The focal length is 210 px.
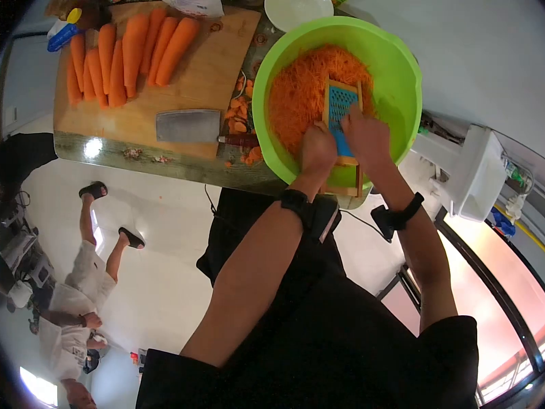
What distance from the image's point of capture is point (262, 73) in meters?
0.310

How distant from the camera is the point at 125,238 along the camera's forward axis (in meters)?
1.554

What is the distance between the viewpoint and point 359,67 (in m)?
0.416

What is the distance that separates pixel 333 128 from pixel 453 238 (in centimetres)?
228.0

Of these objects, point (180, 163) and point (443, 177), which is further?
point (443, 177)

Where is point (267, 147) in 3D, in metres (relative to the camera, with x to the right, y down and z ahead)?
(-0.010, -0.105, 0.378)

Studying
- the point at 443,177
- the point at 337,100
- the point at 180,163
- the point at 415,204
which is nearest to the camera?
the point at 415,204

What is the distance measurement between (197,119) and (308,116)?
0.899 feet

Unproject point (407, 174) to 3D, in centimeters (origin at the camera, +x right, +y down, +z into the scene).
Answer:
(149.2, -32.2, 195.9)

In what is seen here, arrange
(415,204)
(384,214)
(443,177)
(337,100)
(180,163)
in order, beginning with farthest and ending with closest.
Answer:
(443,177) > (180,163) > (337,100) > (384,214) > (415,204)

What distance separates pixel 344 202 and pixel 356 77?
41.0cm

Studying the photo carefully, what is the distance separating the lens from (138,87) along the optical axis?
1.277 ft

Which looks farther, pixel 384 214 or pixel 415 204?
pixel 384 214

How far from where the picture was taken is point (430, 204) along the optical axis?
199.6 centimetres

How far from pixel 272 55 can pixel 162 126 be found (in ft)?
1.146

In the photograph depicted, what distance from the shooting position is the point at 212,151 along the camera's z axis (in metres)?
0.527

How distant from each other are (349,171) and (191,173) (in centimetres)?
43.8

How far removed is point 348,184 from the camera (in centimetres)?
46.5

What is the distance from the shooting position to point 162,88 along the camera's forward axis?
413mm

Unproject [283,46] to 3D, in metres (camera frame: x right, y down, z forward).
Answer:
(0.014, -0.268, 0.281)

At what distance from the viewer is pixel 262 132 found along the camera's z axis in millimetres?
366

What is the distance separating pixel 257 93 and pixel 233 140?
196 millimetres
